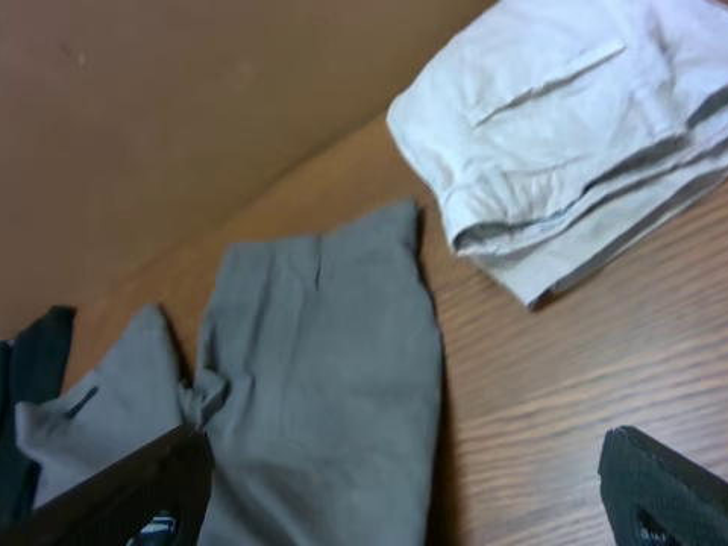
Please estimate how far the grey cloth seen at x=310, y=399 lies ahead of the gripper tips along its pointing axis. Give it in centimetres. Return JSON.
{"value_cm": 30.2}
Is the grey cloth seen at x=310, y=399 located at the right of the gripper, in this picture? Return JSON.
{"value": false}
